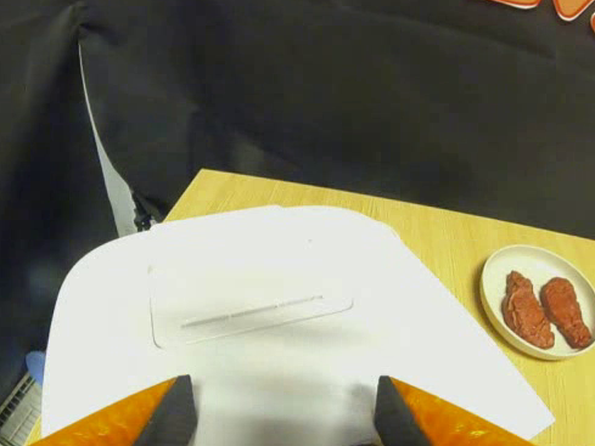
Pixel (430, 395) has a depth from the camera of 13 centimeters.
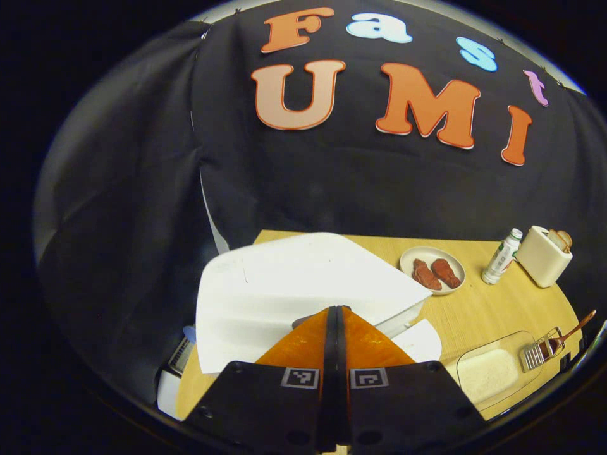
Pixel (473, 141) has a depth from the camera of 41 centimeters.
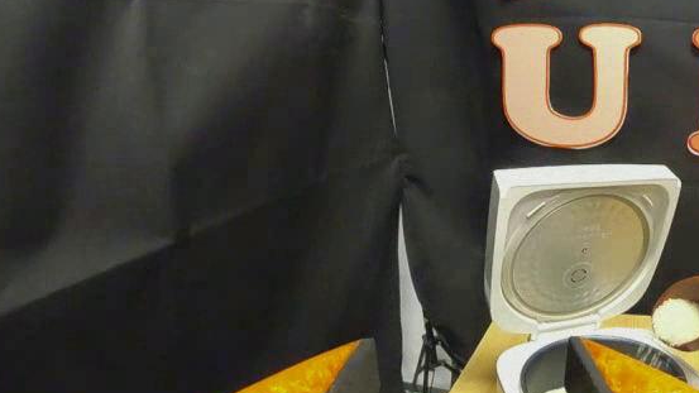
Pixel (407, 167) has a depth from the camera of 103 centimeters.
